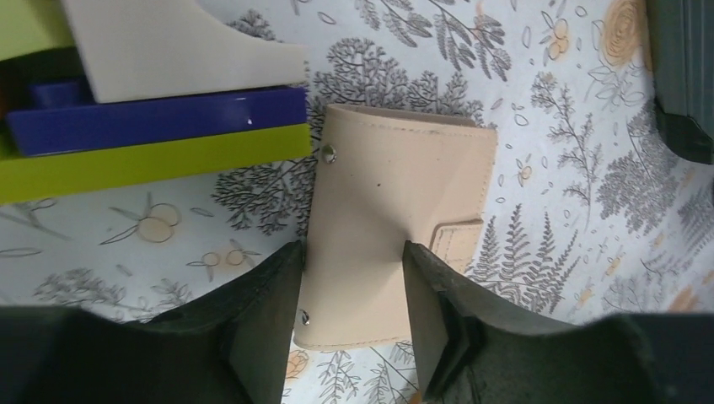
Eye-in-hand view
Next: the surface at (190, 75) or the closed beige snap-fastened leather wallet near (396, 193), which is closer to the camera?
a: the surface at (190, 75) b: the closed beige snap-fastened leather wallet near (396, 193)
a
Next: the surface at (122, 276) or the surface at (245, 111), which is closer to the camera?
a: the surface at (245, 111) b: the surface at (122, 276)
a
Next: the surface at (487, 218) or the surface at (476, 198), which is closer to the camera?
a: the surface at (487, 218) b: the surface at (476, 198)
b
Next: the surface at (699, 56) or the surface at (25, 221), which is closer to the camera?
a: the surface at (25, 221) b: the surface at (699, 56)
a
